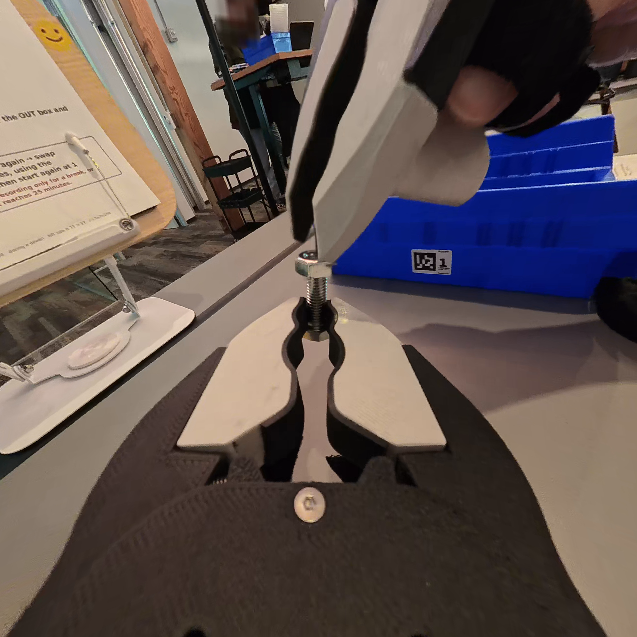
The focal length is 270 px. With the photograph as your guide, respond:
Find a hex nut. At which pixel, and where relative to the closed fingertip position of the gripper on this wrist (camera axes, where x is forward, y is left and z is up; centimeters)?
(312, 267), offset (-3.3, 0.2, 1.2)

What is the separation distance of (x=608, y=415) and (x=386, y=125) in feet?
0.710

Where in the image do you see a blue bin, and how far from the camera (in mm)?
[517,241], 228 mm

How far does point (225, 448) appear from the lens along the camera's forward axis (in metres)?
0.063

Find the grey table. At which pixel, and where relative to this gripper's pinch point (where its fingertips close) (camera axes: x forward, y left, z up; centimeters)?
[561, 441], offset (1.6, -14.6, -8.3)

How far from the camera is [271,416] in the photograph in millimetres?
70

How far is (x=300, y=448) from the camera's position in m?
0.194

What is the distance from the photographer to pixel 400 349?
3.66 inches

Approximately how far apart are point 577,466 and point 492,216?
0.183 metres

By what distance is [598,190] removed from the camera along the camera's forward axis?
180 mm

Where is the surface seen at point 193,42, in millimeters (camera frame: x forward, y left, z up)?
(4001, 1870, 4125)

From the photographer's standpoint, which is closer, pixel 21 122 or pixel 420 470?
pixel 420 470

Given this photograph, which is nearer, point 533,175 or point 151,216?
point 151,216

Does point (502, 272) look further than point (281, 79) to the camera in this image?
No

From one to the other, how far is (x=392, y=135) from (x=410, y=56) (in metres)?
0.015

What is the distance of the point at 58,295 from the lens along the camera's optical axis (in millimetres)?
2883

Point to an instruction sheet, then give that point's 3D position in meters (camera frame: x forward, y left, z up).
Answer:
[51, 172], at (0.243, 0.242, 0.132)

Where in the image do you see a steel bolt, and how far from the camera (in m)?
(314, 303), 0.124 m

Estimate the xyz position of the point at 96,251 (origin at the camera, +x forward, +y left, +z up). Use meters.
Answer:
(0.254, 0.211, 0.064)

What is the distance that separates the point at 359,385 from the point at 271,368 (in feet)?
0.093

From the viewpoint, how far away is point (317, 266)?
0.366ft

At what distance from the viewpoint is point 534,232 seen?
8.53 inches
